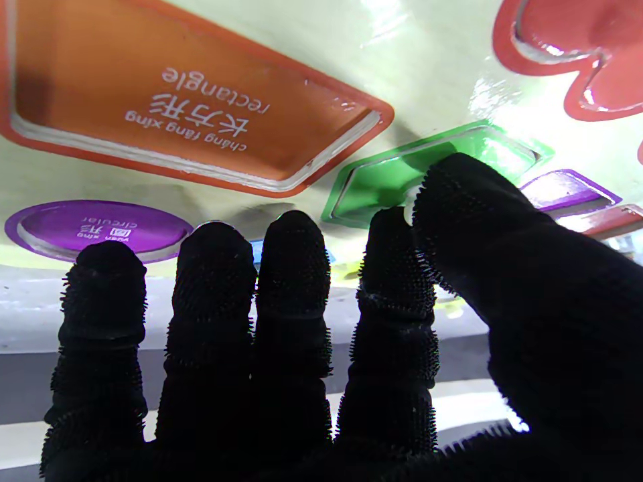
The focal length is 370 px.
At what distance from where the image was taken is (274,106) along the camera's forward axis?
64 millimetres

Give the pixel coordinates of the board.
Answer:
(429, 61)

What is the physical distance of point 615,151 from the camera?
10.1 centimetres

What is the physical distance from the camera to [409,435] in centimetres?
9.5

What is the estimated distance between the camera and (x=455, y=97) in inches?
2.79

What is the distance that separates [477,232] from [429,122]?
2.4 cm

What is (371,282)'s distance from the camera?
10.2 centimetres

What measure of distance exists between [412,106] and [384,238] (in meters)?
0.041

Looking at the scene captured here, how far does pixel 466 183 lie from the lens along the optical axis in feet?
0.256

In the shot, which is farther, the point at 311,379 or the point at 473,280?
the point at 311,379

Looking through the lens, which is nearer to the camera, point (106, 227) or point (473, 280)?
point (473, 280)

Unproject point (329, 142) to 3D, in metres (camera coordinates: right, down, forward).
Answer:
(0.001, -0.020, 0.076)

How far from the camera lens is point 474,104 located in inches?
2.91

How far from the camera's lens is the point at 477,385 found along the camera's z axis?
98.5cm

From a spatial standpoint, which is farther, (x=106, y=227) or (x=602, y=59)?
(x=106, y=227)

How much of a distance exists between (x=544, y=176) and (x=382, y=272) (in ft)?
0.170

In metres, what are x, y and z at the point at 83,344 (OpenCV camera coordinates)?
(-0.065, 0.028, 0.093)

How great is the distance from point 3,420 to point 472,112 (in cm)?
43.1
